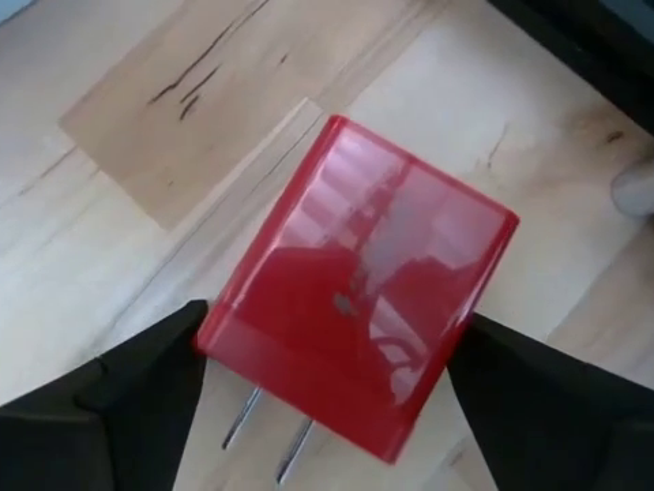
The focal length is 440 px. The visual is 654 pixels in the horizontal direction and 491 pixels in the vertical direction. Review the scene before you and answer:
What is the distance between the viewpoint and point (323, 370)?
8.5cm

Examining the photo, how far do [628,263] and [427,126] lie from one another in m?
0.066

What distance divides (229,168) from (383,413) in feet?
0.237

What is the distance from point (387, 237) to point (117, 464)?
0.197 ft

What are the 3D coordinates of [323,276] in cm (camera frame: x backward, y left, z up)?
(-8.7, 0.1, -0.6)

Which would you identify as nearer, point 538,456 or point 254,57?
point 538,456

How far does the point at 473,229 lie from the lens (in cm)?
9.1

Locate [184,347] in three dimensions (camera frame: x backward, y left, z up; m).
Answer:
(-0.084, 0.028, -0.020)

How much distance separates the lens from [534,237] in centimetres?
12.4

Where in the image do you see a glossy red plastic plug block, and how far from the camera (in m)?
(360, 273), 0.087 m

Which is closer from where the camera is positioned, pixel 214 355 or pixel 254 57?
pixel 214 355

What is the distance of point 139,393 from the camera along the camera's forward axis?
0.065 metres

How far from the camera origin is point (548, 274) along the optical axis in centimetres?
12.3

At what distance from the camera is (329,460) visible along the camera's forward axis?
11.1 centimetres

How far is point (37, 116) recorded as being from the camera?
113 millimetres

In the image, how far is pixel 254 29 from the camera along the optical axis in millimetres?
123

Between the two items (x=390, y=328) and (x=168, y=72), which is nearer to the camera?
(x=390, y=328)

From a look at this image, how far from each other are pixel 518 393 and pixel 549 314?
0.049 meters
